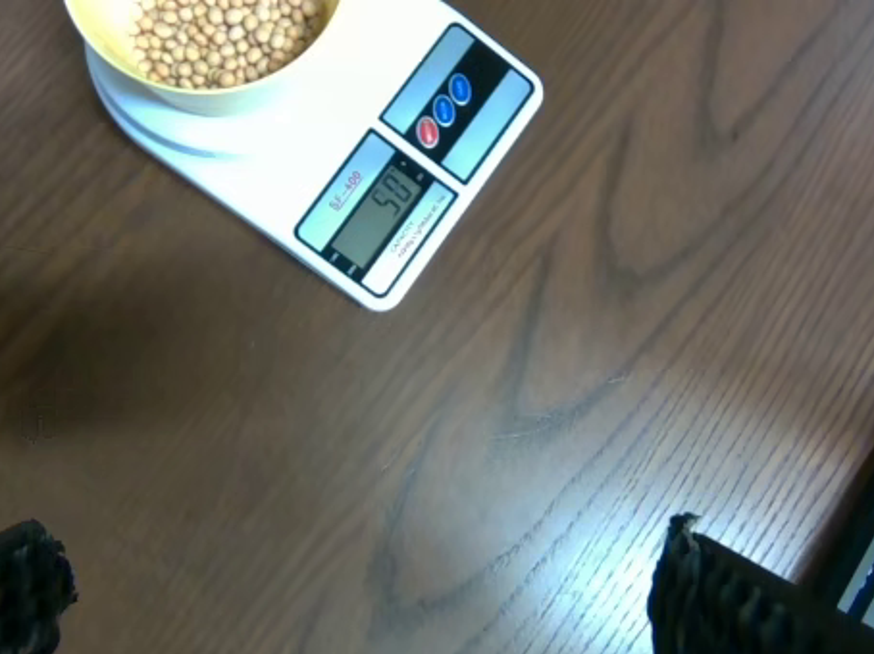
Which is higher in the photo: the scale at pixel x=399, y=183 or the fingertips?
the scale at pixel x=399, y=183
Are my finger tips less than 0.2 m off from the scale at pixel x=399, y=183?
no
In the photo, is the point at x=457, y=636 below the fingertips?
yes
